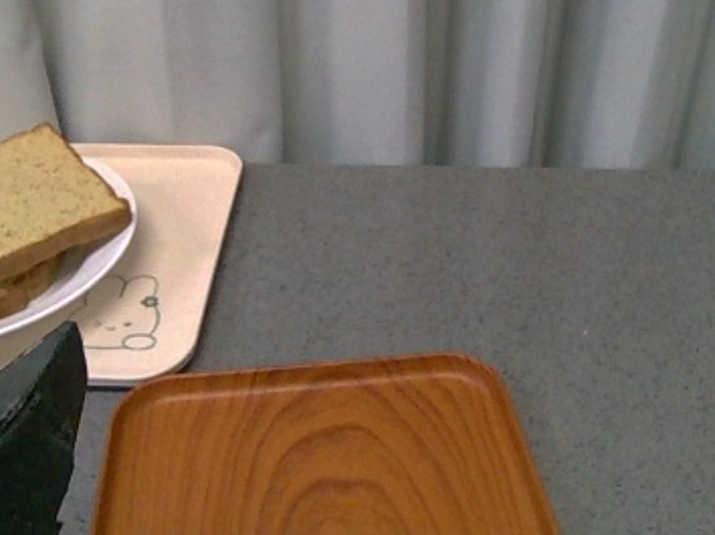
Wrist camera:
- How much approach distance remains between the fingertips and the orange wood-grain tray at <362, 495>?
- About 0.187m.
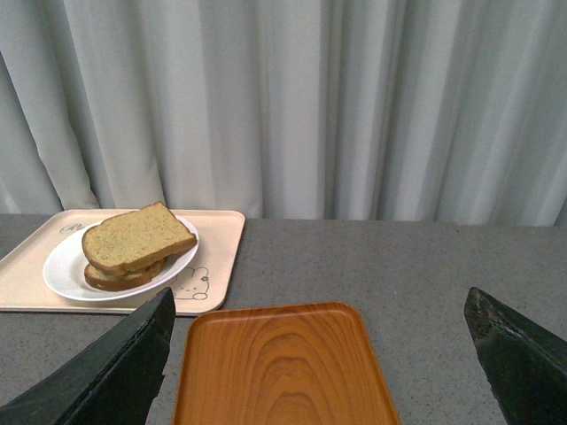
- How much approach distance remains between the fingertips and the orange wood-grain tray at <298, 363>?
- About 0.188m.
